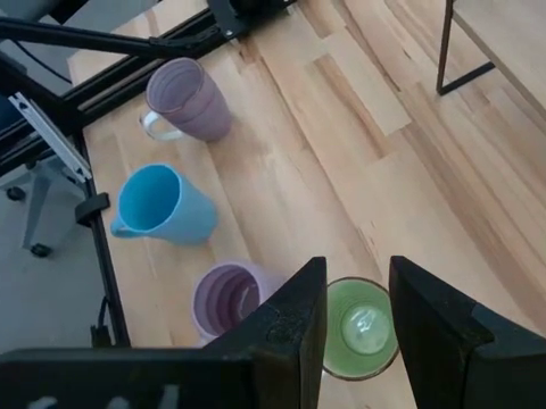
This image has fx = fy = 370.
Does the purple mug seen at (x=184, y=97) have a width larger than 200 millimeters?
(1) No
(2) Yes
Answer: 1
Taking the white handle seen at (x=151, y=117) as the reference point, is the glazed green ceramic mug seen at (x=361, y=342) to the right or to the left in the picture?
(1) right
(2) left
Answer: 1
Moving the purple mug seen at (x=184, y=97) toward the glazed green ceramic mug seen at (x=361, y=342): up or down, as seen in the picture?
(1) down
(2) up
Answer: 1
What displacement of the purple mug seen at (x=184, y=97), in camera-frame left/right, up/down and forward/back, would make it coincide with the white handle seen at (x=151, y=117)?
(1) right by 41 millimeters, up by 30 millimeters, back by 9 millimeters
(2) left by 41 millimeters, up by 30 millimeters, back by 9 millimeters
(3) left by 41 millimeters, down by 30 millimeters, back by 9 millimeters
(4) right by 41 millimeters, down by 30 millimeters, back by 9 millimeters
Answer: 3
